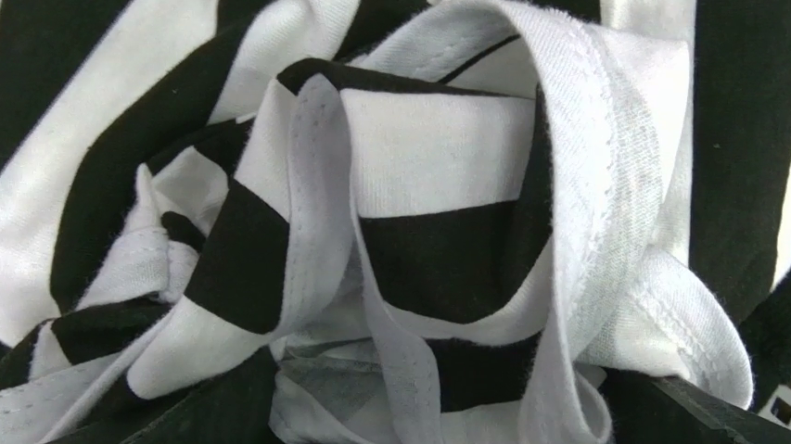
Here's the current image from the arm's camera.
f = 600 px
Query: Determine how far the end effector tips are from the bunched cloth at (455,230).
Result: 5.9 centimetres
